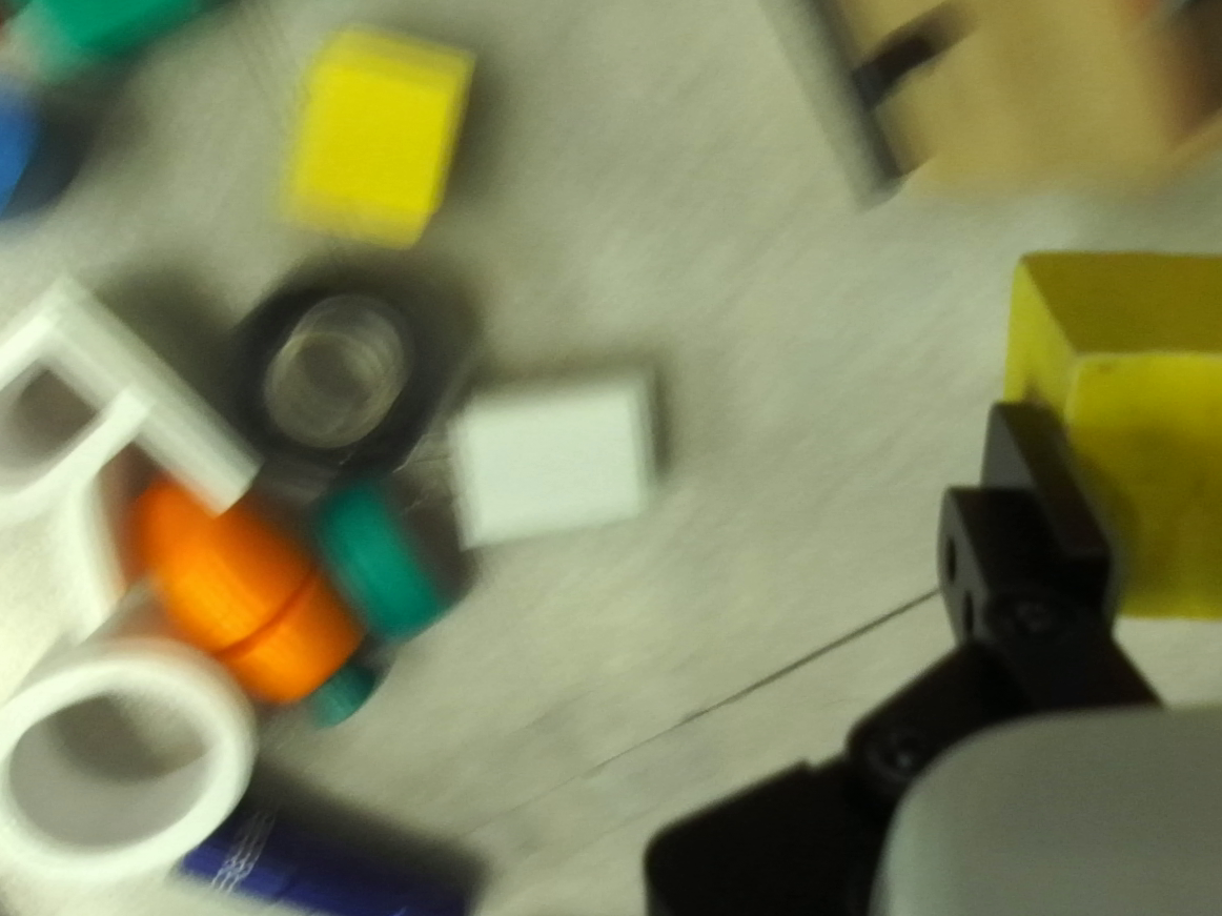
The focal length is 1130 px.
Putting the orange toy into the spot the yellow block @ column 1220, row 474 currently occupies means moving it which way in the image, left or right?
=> Right
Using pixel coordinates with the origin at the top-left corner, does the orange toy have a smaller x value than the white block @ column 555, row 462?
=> Yes
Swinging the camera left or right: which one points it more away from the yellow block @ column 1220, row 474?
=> Left
